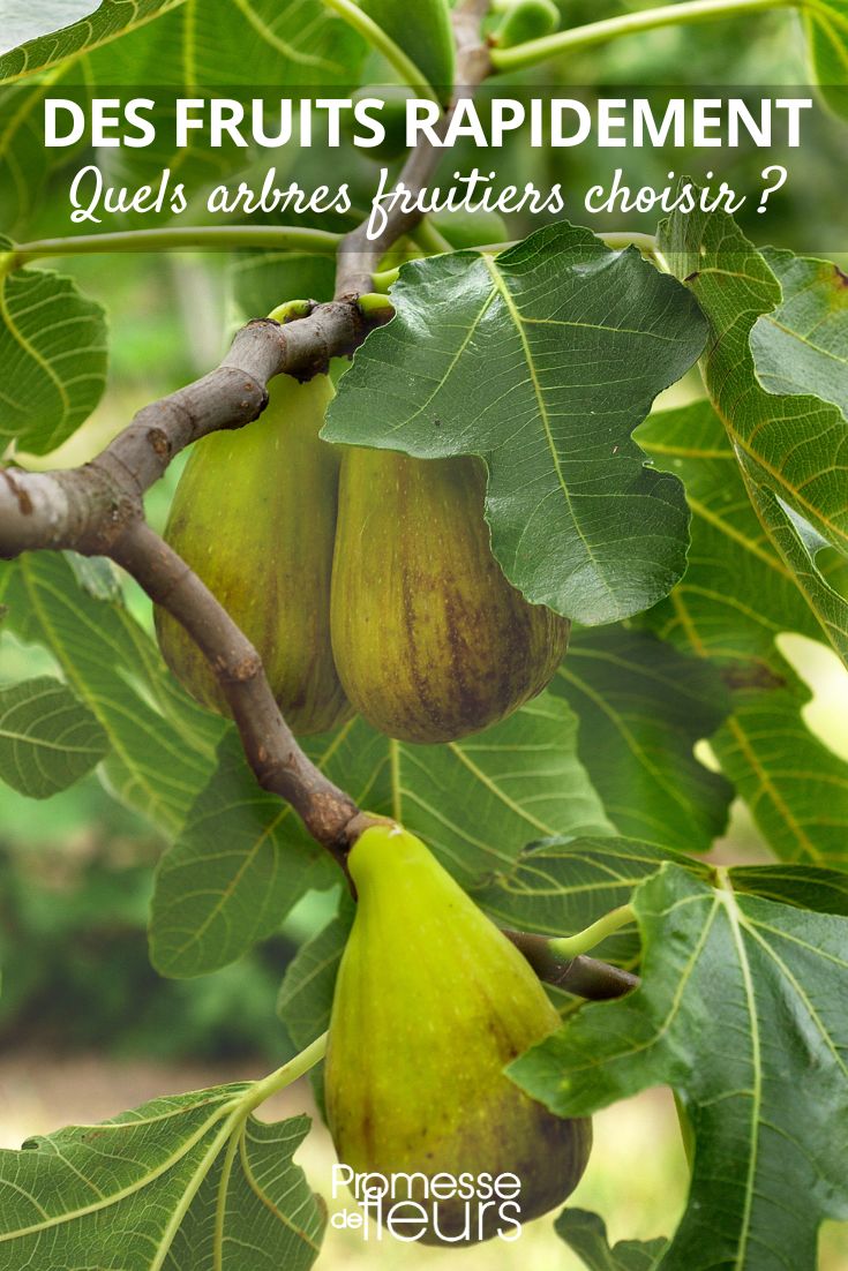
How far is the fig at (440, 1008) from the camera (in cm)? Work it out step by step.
Edges: (369, 825), (496, 1235)
Actual size ~ 8.1 cm
Apparent size = sqrt((496 - 369)**2 + (1235 - 825)**2) = 429 px
Focal length ~ 4030 px
Distance from the camera = focal length * actual size / apparent size = 4030 * 8.1 / 429 = 76.1 cm
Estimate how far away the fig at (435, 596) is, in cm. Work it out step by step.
Edges: (448, 458), (448, 742)
Actual size ~ 5.4 cm
Apparent size = 742 - 458 = 284 px
Distance from the camera = focal length * actual size / apparent size = 4030 * 5.4 / 284 = 76.6 cm
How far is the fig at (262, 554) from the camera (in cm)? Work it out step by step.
Edges: (289, 376), (298, 735)
Actual size ~ 7.0 cm
Apparent size = sqrt((298 - 289)**2 + (735 - 376)**2) = 359 px
Distance from the camera = focal length * actual size / apparent size = 4030 * 7.0 / 359 = 78.6 cm
